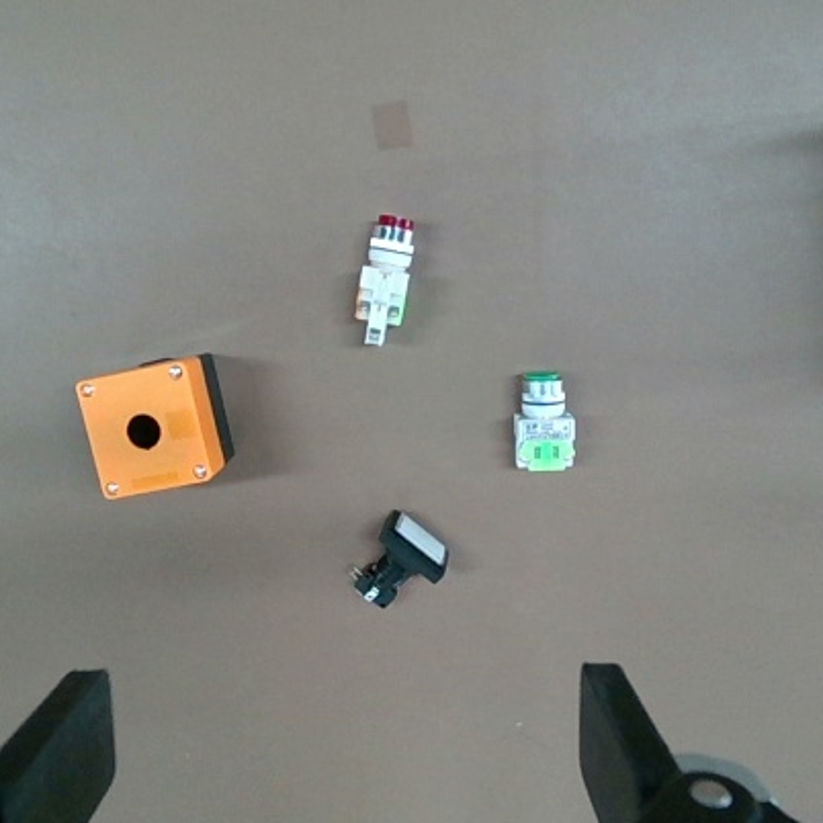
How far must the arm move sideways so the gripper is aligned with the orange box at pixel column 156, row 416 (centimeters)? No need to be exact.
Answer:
left 14
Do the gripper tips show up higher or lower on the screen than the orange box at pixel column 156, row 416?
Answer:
lower
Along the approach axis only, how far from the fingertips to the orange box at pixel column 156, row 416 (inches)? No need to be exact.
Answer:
13
